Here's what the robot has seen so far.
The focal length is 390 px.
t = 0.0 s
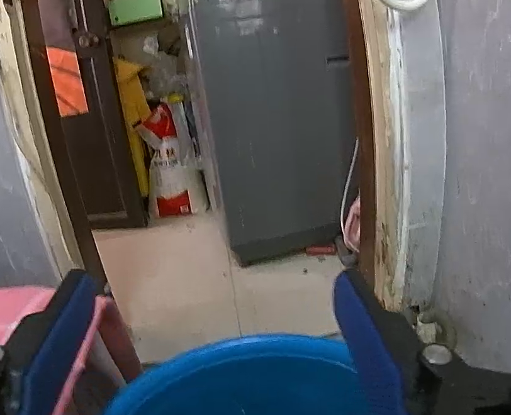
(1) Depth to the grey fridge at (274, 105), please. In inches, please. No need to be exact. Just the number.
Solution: 40
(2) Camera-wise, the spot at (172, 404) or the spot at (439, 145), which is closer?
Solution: spot at (172, 404)
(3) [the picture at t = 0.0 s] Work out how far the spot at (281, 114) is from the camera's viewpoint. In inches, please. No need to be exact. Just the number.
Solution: 41
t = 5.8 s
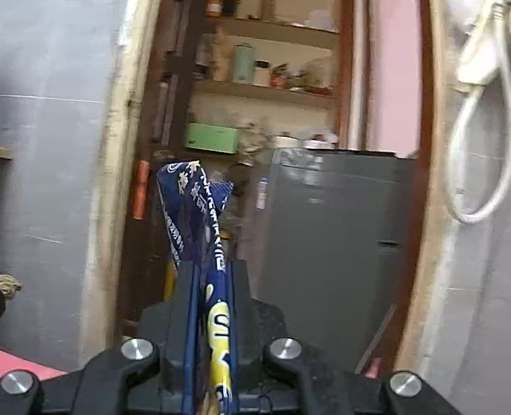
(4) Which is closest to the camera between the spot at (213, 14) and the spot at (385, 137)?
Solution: spot at (385, 137)
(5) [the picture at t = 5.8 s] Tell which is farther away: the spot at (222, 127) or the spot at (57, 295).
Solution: spot at (222, 127)
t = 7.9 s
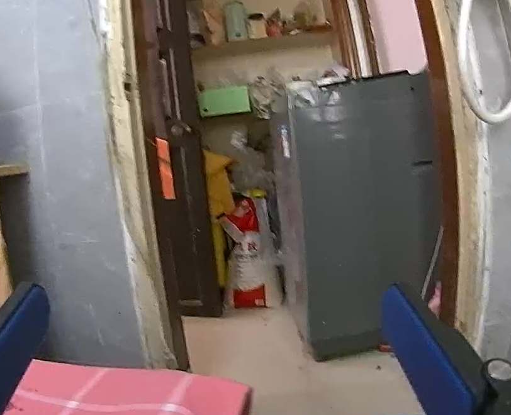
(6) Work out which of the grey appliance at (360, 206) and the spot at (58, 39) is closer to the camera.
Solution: spot at (58, 39)
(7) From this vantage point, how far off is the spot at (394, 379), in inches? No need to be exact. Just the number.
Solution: 40
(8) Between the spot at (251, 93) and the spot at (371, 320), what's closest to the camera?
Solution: spot at (371, 320)
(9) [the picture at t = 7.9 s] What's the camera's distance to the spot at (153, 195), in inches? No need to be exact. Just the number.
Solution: 31
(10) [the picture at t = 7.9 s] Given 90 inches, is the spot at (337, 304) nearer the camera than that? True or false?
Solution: True.
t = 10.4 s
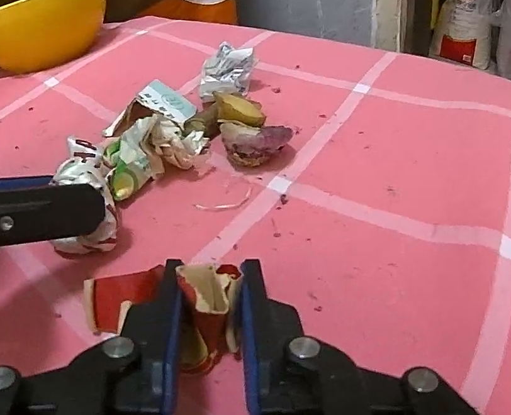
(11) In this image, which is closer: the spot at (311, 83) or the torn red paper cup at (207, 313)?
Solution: torn red paper cup at (207, 313)
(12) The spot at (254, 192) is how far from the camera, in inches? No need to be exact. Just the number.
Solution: 7
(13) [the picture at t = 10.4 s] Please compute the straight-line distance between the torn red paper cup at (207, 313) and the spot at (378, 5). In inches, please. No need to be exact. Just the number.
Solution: 25
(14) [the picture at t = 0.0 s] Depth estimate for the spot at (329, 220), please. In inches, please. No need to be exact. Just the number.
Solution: 47
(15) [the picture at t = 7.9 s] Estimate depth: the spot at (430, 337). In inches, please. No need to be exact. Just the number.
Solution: 3
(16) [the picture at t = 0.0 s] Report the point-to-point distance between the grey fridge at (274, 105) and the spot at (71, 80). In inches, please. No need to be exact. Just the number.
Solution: 33
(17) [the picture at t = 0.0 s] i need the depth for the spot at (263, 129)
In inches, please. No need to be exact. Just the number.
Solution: 41
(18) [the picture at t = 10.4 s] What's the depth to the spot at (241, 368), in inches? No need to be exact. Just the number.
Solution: 4
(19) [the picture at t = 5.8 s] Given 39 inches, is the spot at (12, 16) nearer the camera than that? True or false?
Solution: True.
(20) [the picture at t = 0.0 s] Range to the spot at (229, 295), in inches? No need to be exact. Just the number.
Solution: 43
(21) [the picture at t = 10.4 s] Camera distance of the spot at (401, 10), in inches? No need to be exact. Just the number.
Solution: 22
